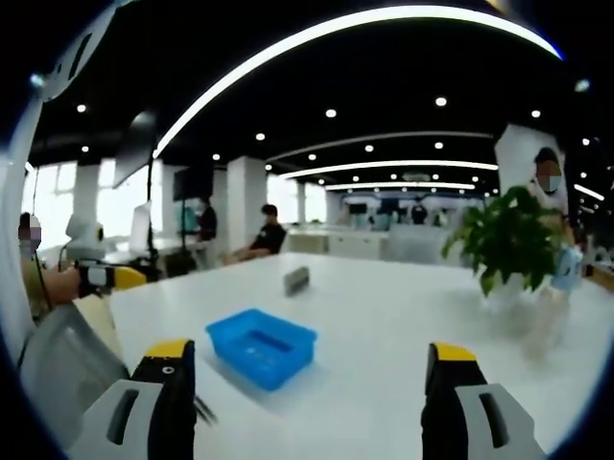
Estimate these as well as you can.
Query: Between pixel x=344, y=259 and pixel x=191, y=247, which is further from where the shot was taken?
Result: pixel x=191, y=247
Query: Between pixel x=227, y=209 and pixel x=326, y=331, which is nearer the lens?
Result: pixel x=326, y=331
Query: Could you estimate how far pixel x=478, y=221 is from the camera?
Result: 15.9 in
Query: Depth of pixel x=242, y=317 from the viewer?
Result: 14.9 in
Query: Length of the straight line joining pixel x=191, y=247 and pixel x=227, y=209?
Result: 91.6 in
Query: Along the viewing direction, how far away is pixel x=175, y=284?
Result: 26.5 in
